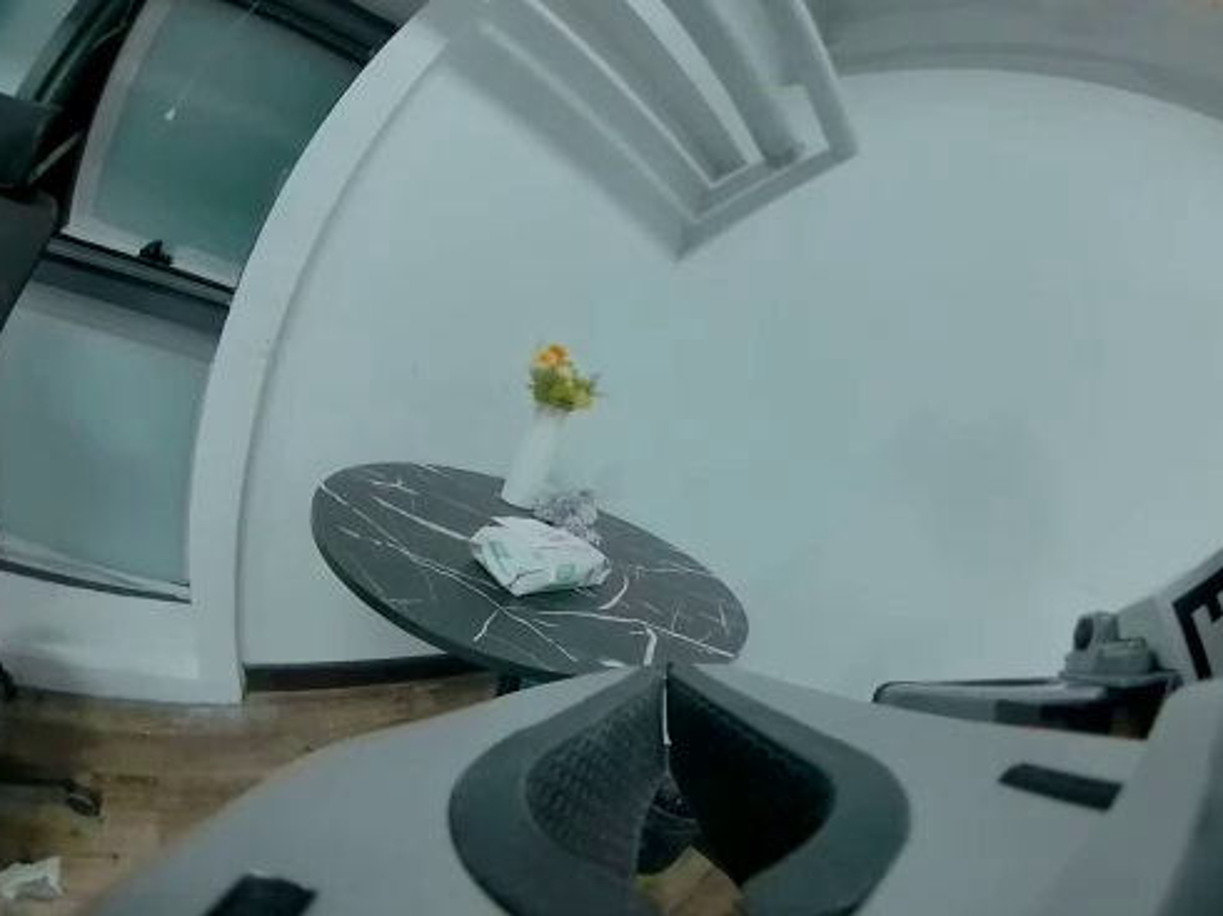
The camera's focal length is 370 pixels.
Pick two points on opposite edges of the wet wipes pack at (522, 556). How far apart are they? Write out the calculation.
True span ≈ 18.5 cm
Opposite edges: (472, 556), (605, 556)
Apparent span = 605 - 472 = 133 px
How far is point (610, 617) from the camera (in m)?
0.476
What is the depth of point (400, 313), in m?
0.684
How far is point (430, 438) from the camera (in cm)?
83.8
